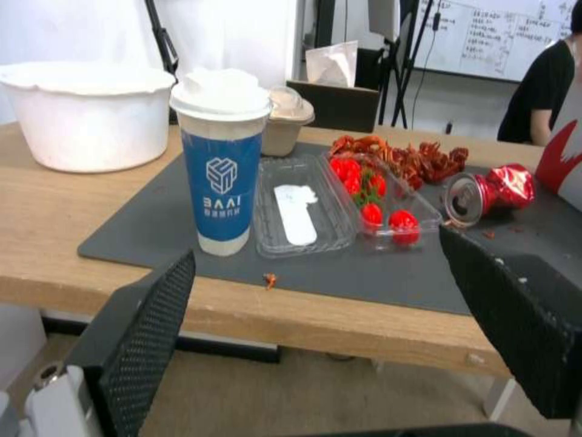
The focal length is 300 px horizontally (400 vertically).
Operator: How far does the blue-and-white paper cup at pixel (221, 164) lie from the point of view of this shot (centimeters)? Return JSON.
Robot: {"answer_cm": 25.7}
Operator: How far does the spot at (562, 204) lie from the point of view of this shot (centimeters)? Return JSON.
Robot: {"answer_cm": 50.1}
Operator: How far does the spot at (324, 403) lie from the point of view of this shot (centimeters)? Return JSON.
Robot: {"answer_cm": 109.9}
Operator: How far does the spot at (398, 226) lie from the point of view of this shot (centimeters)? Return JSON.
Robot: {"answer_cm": 33.5}
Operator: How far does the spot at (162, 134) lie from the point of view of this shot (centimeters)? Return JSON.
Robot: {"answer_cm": 48.8}
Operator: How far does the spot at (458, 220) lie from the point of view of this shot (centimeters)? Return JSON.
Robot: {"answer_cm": 40.6}
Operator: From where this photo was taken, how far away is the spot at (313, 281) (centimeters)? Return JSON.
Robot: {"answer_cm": 28.3}
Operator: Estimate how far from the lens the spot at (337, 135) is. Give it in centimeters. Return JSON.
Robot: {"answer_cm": 71.1}
